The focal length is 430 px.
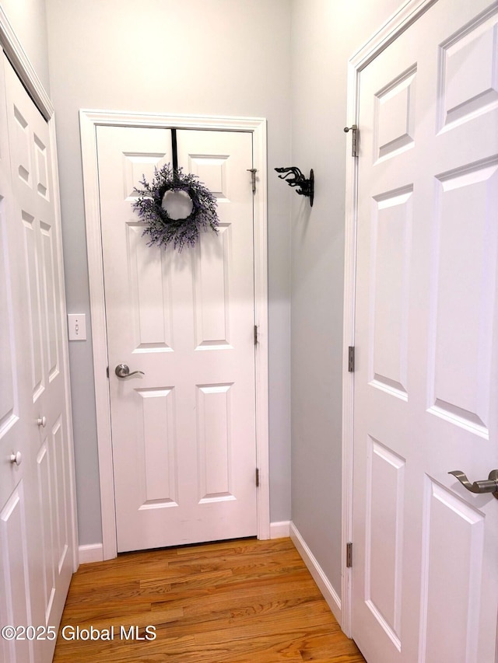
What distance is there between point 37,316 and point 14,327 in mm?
317

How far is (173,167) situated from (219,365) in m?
1.02

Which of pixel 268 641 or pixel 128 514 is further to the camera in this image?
pixel 128 514

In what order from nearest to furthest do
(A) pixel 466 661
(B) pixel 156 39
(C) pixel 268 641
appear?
(A) pixel 466 661, (C) pixel 268 641, (B) pixel 156 39

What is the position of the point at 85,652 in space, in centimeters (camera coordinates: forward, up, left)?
(169, -126, 64)

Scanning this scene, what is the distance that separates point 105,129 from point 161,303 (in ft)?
2.82

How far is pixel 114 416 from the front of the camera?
86.6 inches

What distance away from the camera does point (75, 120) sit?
6.61ft

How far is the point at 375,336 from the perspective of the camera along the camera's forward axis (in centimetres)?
147

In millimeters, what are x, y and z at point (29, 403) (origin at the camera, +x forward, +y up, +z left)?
(1432, -237, 728)

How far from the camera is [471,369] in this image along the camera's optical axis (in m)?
1.03

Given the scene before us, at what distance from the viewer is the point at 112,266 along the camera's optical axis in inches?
83.2

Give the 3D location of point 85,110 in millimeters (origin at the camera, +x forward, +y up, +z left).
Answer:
(2006, 1025, 760)

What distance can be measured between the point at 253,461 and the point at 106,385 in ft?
2.89

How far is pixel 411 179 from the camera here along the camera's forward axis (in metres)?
1.24

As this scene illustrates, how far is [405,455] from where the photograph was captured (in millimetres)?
1310

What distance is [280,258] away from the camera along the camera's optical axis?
229 cm

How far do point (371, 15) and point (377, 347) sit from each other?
1088 mm

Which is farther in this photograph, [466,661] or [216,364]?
[216,364]

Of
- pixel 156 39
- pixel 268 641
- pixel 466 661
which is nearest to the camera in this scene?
pixel 466 661

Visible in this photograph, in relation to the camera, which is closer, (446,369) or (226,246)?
(446,369)

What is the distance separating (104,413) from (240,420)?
0.70m

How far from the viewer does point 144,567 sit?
219 cm
